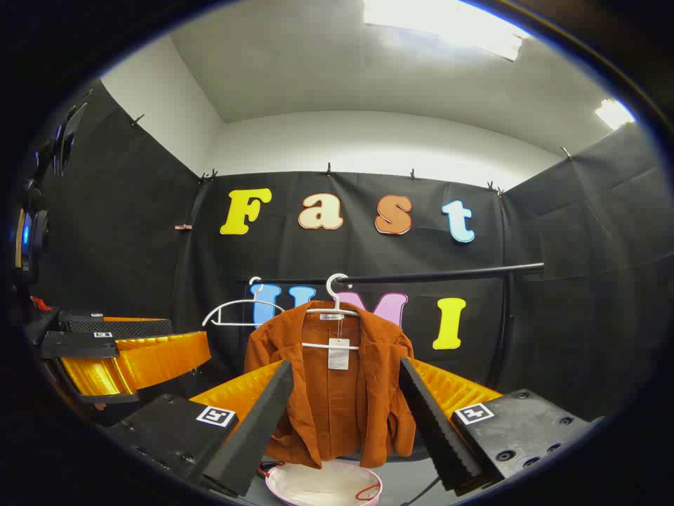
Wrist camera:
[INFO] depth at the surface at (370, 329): 48.4 cm
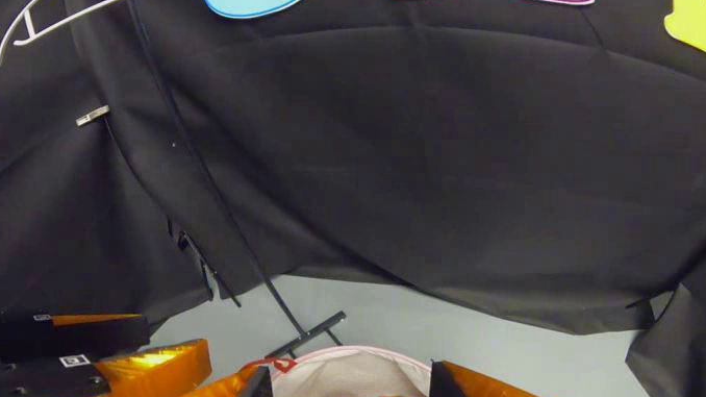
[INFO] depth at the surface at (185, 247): 114.6 cm
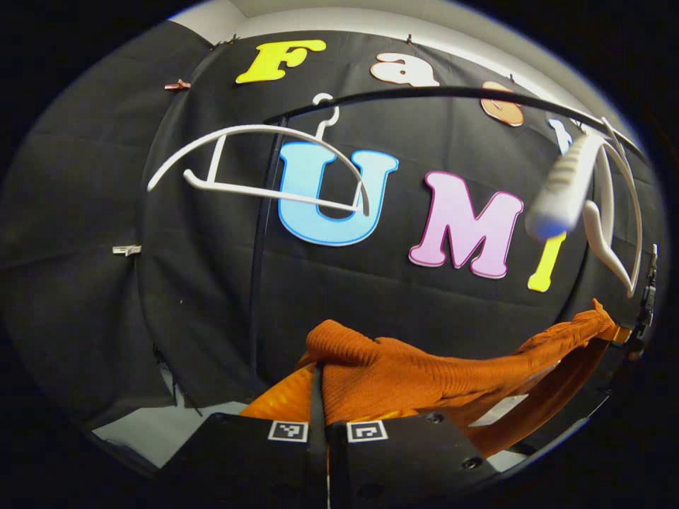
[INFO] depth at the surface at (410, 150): 58.3 cm
